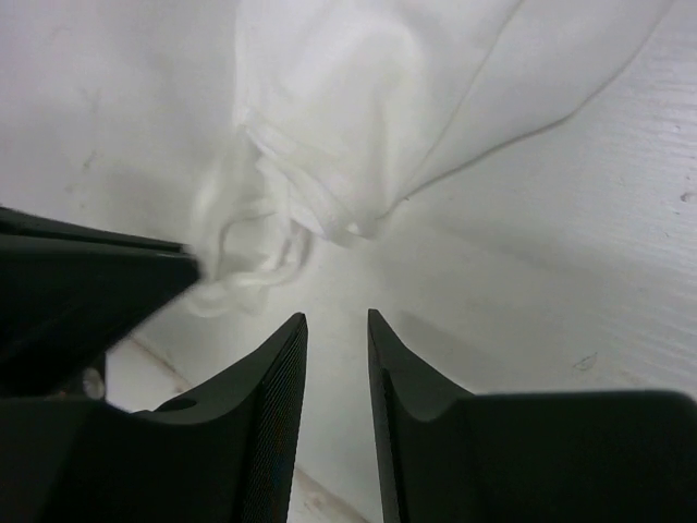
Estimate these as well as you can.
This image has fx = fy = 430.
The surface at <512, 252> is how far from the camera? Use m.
0.155 m
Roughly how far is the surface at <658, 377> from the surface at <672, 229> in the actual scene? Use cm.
4.6 cm
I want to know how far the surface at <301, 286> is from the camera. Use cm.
21.5 cm
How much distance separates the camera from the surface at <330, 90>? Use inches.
7.6 in
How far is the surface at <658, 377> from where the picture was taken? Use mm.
132 mm
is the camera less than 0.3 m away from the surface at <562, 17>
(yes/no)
Yes
